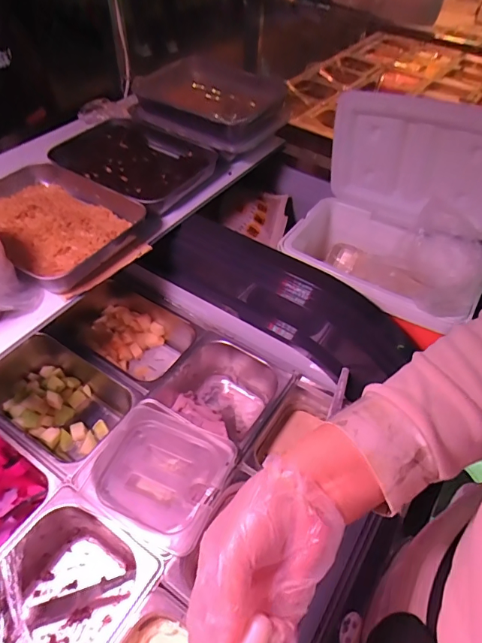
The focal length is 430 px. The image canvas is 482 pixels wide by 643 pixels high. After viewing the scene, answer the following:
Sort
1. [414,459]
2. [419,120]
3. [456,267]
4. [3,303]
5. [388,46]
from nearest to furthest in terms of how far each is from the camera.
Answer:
1. [414,459]
2. [3,303]
3. [419,120]
4. [456,267]
5. [388,46]

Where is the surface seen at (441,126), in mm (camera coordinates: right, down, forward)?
(306, -298, 655)

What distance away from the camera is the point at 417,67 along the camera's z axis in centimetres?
163.0

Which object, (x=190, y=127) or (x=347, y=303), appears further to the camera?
(x=190, y=127)

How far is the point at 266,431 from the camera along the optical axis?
0.66 meters

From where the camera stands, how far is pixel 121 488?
0.58 meters

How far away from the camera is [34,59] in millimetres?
1051

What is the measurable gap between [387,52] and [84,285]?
1.38m

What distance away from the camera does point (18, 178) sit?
27.18 inches

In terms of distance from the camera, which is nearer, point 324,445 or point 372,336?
point 324,445

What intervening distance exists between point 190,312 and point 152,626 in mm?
476

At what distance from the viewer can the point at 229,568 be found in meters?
0.28

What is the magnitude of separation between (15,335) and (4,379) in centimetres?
28.5

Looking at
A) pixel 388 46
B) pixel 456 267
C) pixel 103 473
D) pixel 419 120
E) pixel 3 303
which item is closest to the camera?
pixel 3 303

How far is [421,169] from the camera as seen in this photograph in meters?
0.73

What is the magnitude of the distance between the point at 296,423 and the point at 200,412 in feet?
0.53

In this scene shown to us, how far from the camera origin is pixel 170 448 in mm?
615

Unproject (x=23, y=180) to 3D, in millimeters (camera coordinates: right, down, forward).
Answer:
(-350, -227, 692)

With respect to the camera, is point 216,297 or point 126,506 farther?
point 216,297

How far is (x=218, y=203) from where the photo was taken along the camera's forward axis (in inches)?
32.92

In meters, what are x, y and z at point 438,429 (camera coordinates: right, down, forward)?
(0.146, 0.080, 0.318)

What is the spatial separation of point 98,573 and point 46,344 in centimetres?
36.7

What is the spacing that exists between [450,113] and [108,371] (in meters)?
0.66
